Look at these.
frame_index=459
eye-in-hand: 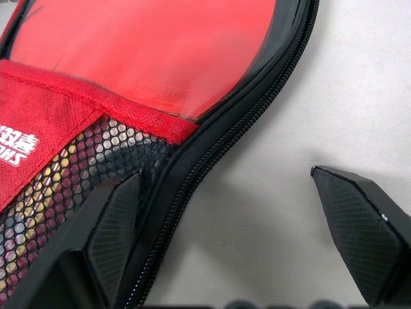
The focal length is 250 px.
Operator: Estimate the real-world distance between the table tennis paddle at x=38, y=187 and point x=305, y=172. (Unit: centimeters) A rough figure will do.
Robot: 12 cm
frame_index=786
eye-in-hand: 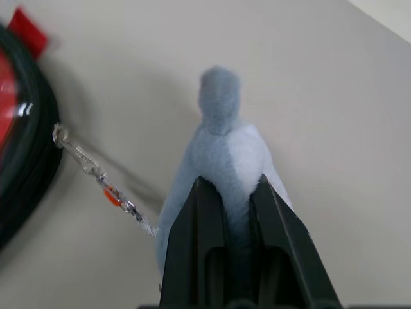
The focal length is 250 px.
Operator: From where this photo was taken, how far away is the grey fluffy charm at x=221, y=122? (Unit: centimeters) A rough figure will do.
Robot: 8 cm
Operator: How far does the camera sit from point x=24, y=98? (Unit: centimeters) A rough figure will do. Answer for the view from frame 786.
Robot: 13 cm
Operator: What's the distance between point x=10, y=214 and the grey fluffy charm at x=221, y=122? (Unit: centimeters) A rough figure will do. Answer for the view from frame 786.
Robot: 11 cm
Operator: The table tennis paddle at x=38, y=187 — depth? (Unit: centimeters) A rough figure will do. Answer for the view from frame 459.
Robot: 11 cm
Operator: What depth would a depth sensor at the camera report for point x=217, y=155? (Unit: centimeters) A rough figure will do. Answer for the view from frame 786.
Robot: 7 cm
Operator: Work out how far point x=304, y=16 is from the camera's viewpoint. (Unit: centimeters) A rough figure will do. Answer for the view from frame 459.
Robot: 12 cm
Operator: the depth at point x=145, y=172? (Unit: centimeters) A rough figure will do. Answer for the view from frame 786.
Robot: 14 cm
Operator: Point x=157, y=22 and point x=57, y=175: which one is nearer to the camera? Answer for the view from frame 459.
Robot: point x=57, y=175
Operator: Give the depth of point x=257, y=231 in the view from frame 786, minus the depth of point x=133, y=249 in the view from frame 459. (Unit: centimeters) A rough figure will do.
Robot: -3 cm
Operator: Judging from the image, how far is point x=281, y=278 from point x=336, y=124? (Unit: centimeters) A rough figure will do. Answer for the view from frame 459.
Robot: 7 cm
